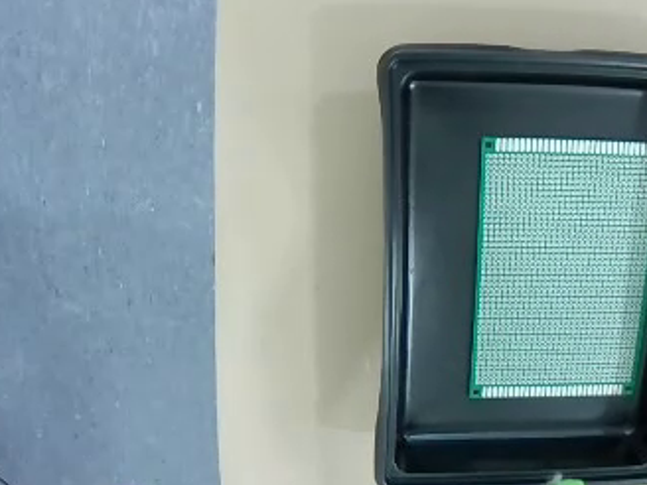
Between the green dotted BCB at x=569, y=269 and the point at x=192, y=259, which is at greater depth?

That would be the point at x=192, y=259.

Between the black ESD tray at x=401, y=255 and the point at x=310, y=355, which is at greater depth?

That would be the point at x=310, y=355.

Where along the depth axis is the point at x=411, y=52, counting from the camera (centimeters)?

It's 25.1 centimeters away.

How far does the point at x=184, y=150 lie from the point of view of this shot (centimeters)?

I'd estimate 119.3 centimeters.

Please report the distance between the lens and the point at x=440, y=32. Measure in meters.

0.277 meters from the camera.

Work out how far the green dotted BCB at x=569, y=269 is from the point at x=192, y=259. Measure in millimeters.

Roughly 1006 millimeters in a straight line.

